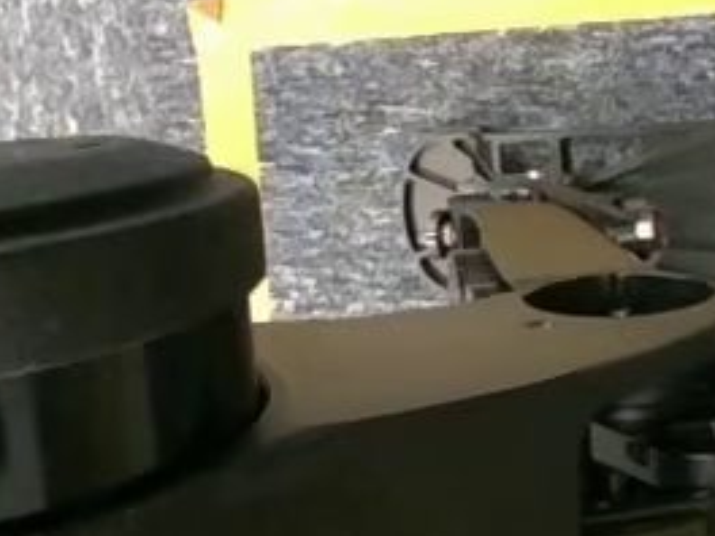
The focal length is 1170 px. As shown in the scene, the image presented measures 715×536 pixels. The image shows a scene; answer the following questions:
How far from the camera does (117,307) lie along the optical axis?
163 mm

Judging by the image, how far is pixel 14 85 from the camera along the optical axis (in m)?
0.940

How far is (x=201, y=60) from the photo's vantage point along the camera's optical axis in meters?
0.834

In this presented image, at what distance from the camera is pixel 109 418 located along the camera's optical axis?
166 mm

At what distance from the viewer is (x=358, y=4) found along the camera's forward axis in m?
0.751

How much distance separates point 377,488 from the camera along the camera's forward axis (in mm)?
194

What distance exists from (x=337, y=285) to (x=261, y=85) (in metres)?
0.149

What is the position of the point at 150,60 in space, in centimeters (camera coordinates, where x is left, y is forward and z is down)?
(15.5, 86.0, -15.5)

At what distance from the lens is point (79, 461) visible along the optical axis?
0.540ft

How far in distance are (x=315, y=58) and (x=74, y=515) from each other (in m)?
0.638

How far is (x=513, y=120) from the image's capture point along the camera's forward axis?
70.9cm

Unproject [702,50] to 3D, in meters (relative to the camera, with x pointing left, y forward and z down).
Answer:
(-0.189, 0.634, -0.120)

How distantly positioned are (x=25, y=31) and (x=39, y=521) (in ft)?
2.693

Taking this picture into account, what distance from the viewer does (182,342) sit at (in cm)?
17.5

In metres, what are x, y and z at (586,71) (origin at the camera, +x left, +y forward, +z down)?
(-0.133, 0.675, -0.115)
